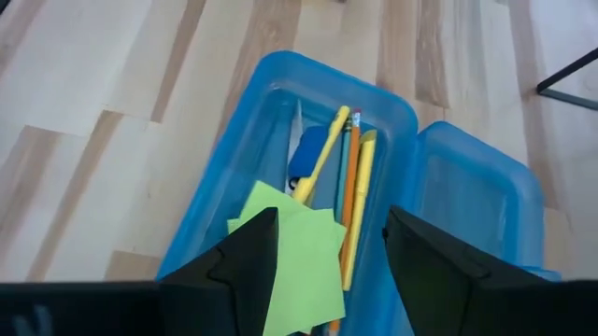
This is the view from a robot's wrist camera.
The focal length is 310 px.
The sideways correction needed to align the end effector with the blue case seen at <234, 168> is 0.064 meters to the left.
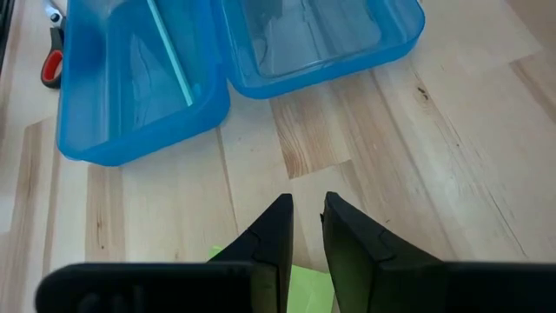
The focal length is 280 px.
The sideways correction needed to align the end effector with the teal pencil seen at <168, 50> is 0.113 meters to the left.
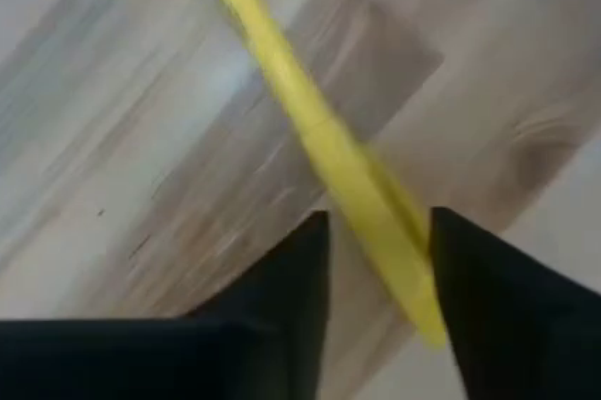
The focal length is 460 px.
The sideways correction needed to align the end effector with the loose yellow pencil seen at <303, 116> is 0.019 meters to the left.
